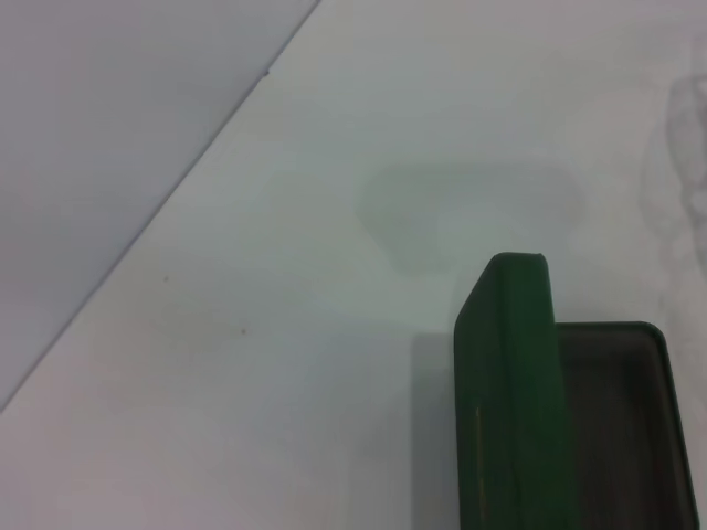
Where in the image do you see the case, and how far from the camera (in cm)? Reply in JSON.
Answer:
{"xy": [510, 387], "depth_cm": 19.1}

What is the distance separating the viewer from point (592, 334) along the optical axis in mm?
276

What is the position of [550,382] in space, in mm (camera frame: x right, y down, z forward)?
(57, 32, 189)

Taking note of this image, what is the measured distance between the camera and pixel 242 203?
0.333 metres

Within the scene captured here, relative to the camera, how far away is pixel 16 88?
24.3cm

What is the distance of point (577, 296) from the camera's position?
0.941ft

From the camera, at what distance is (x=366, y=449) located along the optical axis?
270 millimetres

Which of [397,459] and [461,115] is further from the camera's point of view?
[461,115]

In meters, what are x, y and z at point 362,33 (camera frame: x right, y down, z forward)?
(0.009, -0.130, 0.373)

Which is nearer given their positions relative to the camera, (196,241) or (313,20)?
(196,241)

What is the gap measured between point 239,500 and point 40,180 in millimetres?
150

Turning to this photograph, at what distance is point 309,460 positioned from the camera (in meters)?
0.271

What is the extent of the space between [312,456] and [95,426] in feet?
0.315

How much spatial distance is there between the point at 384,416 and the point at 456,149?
137 millimetres

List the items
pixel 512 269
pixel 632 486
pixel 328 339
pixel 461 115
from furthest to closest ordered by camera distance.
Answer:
pixel 461 115
pixel 328 339
pixel 632 486
pixel 512 269

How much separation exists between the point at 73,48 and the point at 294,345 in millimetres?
147

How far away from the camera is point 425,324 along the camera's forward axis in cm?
29.1

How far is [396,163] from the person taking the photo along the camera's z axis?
0.331 m
